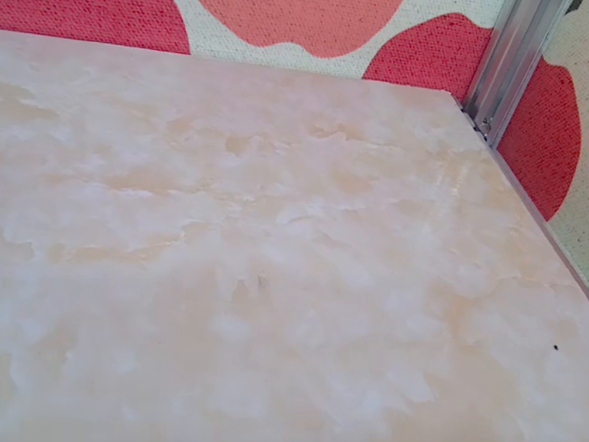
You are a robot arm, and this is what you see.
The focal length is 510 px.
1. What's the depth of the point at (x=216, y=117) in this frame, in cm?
Roughly 35.0 centimetres
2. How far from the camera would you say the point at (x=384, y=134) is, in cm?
Roughly 38.8 centimetres
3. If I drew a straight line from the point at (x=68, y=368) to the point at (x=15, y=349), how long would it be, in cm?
Roughly 2.1 centimetres
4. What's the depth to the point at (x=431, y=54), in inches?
Roughly 19.1 inches
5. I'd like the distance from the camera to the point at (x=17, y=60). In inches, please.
Roughly 13.8 inches
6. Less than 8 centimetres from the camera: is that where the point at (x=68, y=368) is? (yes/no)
No
